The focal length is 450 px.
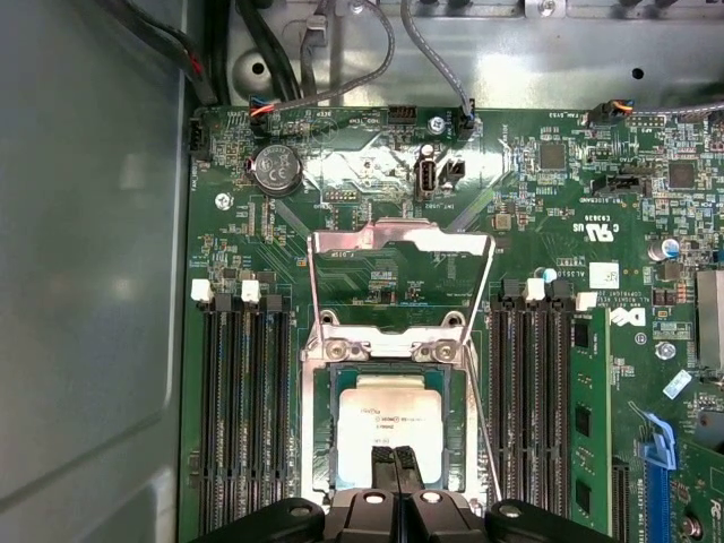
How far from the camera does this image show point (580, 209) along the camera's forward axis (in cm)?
19.8

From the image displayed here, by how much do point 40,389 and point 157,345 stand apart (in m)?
0.066

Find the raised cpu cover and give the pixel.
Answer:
(402,239)

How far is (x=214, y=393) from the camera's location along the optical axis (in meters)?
0.190

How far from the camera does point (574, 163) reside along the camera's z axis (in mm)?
199

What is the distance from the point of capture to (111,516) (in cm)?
14.6

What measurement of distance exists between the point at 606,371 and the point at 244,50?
21.3 cm

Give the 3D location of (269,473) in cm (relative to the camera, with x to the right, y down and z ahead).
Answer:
(-3.9, 8.3, 19.0)

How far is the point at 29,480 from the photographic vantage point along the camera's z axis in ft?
0.360

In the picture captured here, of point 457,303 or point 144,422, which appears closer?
point 144,422

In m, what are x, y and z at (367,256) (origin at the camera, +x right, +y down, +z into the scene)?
(0.003, -0.009, 0.196)

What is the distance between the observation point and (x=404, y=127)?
0.200m

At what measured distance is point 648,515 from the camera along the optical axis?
18.8 centimetres

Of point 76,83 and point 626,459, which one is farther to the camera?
point 626,459

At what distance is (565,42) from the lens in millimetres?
215

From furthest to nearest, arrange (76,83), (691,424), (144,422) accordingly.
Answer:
(691,424) > (144,422) > (76,83)

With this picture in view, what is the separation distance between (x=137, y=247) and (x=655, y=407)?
222mm
